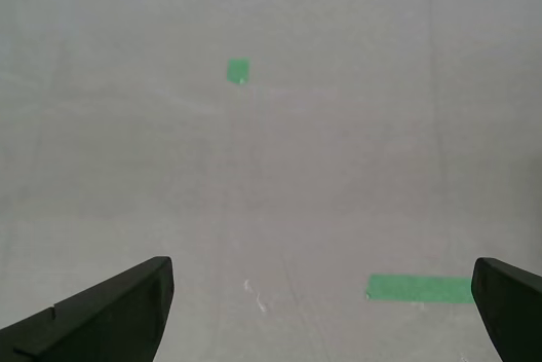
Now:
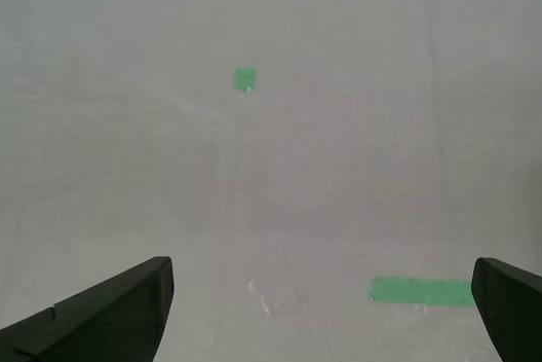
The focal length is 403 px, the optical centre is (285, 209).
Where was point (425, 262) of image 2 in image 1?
[422, 259]
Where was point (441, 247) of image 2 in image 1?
[439, 243]
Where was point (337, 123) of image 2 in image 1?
[333, 116]
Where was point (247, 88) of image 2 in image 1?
[241, 80]
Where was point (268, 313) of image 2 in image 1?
[264, 311]
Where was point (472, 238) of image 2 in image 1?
[471, 233]
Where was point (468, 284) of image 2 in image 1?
[467, 282]
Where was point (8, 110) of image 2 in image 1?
out of view
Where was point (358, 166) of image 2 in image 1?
[355, 160]
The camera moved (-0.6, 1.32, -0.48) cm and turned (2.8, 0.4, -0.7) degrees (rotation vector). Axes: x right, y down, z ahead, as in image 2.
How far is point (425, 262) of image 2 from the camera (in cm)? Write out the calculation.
In image 1: (422, 259)
Lens distortion: small
Corrected for the turn = (422, 259) rotated by (-2.8, -0.4, 0.7) degrees = (419, 281)
Shift in y = 281 - 262 = 19 px
Pixels from centre = 281 - 209 = 72 px
Depth = (focal length · move down - pixels from centre · move ahead) / shift = (403 · 1.32 - 72 · (-0.48)) / 19 = (531.96 - (-34.56)) / 19 = 566.52 / 19 = 29.8 cm
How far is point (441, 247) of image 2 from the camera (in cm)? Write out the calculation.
In image 1: (439, 243)
Lens distortion: small
Corrected for the turn = (439, 243) rotated by (-2.8, -0.4, 0.7) degrees = (436, 265)
Shift in y = 265 - 247 = 18 px
Pixels from centre = 265 - 209 = 56 px
Depth = (focal length · move down - pixels from centre · move ahead) / shift = (403 · 1.32 - 56 · (-0.48)) / 18 = (531.96 - (-26.88)) / 18 = 558.84 / 18 = 31.0 cm
